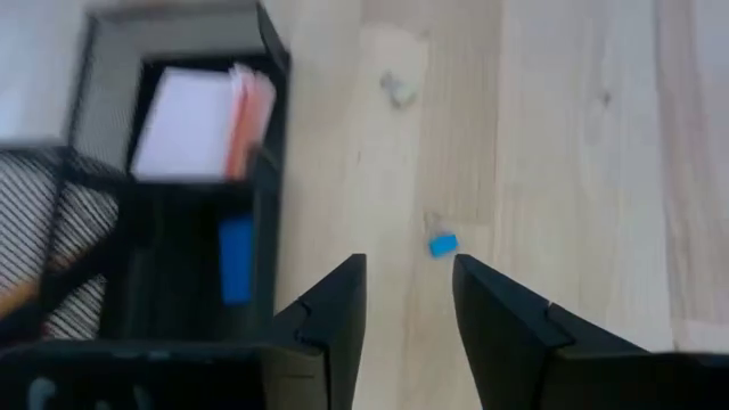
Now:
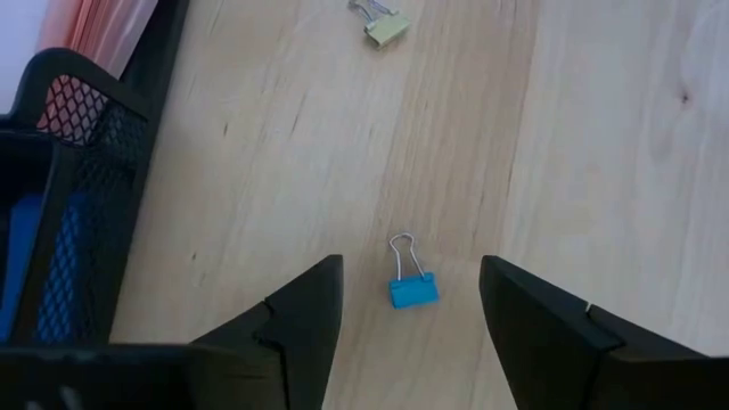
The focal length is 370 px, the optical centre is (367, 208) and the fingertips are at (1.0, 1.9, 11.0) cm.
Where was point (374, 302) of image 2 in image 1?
[421, 256]
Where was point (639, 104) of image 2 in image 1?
[574, 110]
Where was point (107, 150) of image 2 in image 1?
[264, 190]
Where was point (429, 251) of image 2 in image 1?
[451, 221]
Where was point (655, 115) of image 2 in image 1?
[587, 116]
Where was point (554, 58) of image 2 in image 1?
[512, 90]
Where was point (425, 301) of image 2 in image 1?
[452, 250]
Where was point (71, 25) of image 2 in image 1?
[235, 125]
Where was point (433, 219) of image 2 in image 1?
[450, 202]
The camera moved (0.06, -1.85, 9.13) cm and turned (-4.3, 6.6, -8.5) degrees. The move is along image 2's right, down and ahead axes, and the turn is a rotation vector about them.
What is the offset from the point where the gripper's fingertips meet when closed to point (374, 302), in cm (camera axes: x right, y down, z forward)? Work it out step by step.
In image 1: (421, 256)
Lens distortion: small
With the camera's turn undone = (421, 256) rotated by (4.3, -6.6, 8.5) degrees = (372, 232)
Shift in y = 232 - 302 = -70 px
Pixels from centre = 232 - 208 = 24 px
Depth = (focal length * move down - pixels from centre * move ahead) / shift = (370 * (-1.85) - 24 * 9.13) / (-70) = (-684.5 - 219.12) / (-70) = -903.62 / (-70) = 12.9 cm
Right of the camera = (x - centre x) * depth / focal length = (374 - 367) * 12.9 / 370 = 0.2 cm
Down from the camera = (y - centre y) * depth / focal length = (302 - 208) * 12.9 / 370 = 3.3 cm
Offset = (right, down, depth) - fingertips = (0.2, 3.3, 12.9) - (1.0, 1.9, 11.0) = (-0.8, 1.4, 1.9) cm
Between the fingers? no
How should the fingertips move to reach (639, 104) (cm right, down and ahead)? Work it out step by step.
In image 1: (574, 110)
Lens distortion: small
With the camera's turn undone = (574, 110) rotated by (4.3, -6.6, 8.5) degrees = (538, 114)
Shift in x = 538 - 639 = -101 px
Pixels from centre = 538 - 367 = 171 px
Depth = (focal length * move right - pixels from centre * move ahead) / shift = (370 * 0.06 - 171 * 9.13) / (-101) = (22.2 - 1561.23) / (-101) = -1539.03 / (-101) = 15.2 cm
Right of the camera: about 11.3 cm
Down from the camera: about -4.4 cm
Offset = (right, down, depth) - fingertips = (11.3, -4.4, 15.2) - (1.0, 1.9, 11.0) = (10.3, -6.3, 4.2) cm
Between the fingers? no
